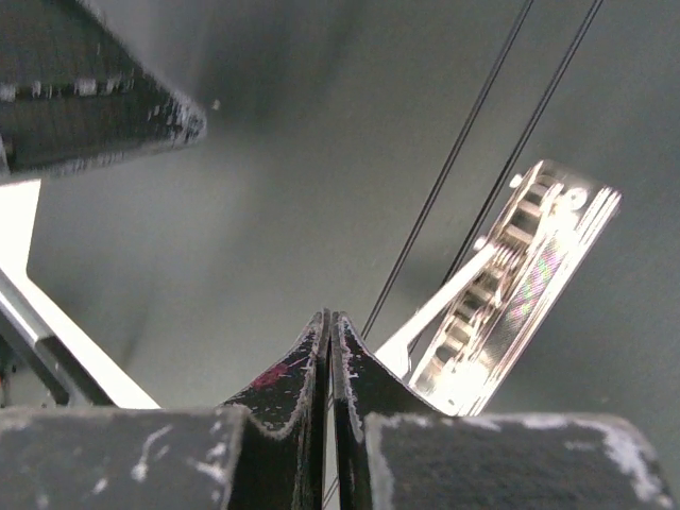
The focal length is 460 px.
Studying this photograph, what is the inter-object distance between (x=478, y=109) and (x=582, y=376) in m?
0.10

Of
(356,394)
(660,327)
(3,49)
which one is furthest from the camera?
(660,327)

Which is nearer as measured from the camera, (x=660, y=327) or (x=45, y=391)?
(x=660, y=327)

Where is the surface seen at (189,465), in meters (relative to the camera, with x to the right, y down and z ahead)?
(-0.010, 0.015, 0.032)

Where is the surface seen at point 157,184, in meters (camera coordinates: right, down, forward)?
(-0.096, -0.037, 0.242)

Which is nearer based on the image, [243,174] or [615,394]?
[615,394]

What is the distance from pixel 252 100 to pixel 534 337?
153 millimetres

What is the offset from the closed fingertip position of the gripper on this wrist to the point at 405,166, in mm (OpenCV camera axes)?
(28, -56, 28)

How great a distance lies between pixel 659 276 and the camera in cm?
14.2

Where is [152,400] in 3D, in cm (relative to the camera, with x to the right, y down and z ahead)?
(-11.0, 8.5, 26.7)

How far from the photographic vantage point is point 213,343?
237 mm

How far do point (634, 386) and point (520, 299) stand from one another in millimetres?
45

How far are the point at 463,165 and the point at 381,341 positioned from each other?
0.255 ft

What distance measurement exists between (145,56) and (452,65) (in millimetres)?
161

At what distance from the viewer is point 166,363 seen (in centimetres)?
25.7

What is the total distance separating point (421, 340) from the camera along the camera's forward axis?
18.2 cm

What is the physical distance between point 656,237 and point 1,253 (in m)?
0.39

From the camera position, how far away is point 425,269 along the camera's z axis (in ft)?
0.58

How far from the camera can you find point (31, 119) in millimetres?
130

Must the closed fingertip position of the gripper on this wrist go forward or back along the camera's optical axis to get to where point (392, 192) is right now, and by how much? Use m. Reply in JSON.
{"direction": "forward", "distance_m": 0.031}

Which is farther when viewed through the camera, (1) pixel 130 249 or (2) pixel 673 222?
(1) pixel 130 249

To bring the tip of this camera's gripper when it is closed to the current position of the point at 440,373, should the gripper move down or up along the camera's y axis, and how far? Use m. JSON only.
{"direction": "down", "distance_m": 0.025}

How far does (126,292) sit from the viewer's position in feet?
0.87

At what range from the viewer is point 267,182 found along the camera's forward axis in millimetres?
208

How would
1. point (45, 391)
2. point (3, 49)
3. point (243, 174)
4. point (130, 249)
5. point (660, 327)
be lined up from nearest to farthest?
1. point (3, 49)
2. point (660, 327)
3. point (243, 174)
4. point (130, 249)
5. point (45, 391)

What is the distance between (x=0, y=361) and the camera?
1.065ft

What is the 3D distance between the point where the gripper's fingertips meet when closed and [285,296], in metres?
0.07
